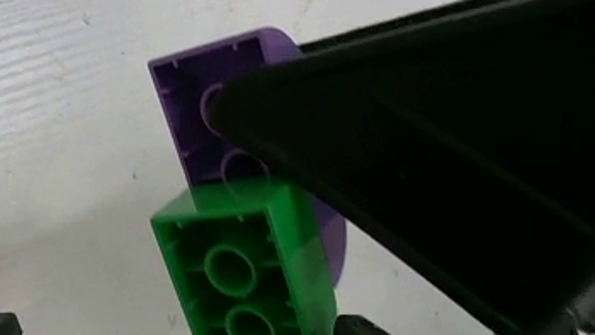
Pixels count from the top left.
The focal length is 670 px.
With respect to the fingertips, the green brick at pixel (243, 250) shows up on the right side of the frame.
In image terms, the vertical direction the green brick at pixel (243, 250) must move to reach the purple brick at pixel (191, 77) is up.
